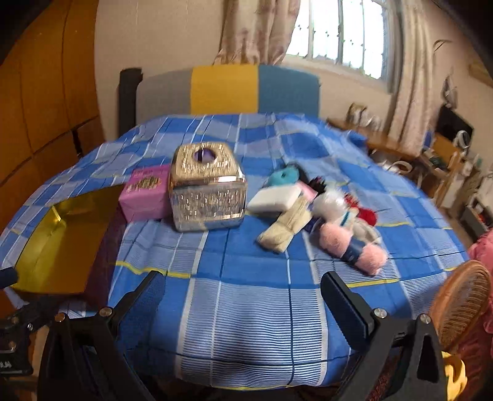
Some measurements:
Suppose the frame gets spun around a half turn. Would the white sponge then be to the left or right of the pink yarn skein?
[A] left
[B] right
[B]
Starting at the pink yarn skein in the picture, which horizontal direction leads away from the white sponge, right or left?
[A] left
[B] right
[B]
